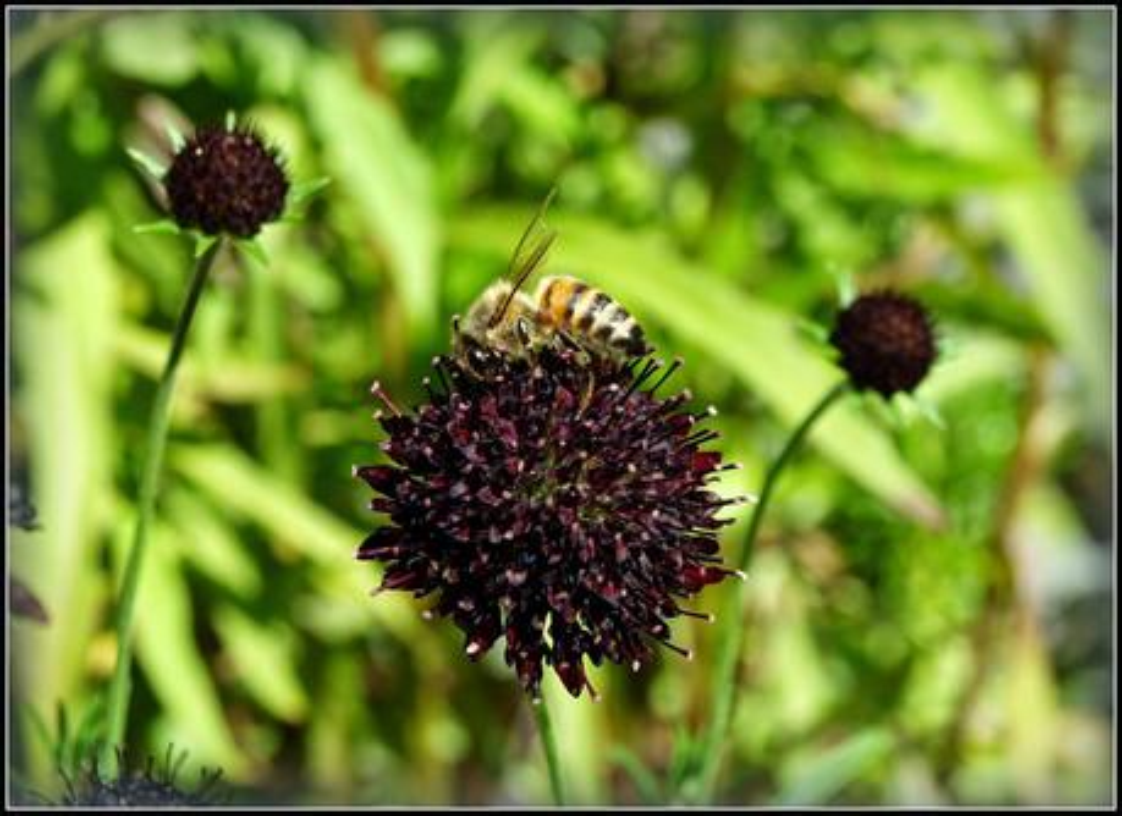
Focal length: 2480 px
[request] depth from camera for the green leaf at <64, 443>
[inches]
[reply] 10.5 in
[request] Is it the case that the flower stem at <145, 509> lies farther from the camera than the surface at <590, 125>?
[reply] nope
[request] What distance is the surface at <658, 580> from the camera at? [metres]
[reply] 0.157 m
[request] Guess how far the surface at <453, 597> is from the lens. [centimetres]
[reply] 15.5 cm
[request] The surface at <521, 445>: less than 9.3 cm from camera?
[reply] nope
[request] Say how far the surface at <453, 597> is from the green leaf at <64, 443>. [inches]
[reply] 4.8 in
